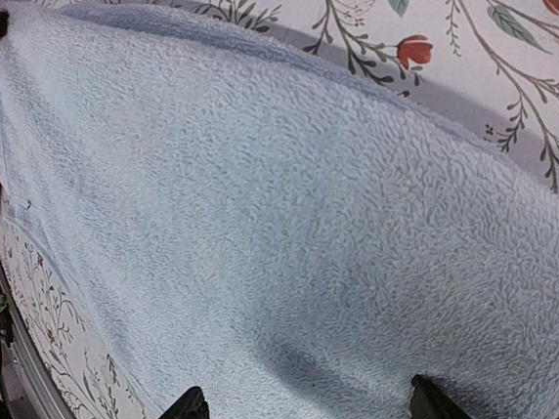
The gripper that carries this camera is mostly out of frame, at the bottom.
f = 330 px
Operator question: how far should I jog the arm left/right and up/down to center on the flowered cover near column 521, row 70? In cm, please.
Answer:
Right by 6.2 cm; up by 9.8 cm.
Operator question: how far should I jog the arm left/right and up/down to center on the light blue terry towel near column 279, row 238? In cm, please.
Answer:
Left by 0.9 cm; up by 4.2 cm.
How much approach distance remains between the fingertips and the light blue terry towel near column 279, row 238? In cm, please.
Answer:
3.0 cm.
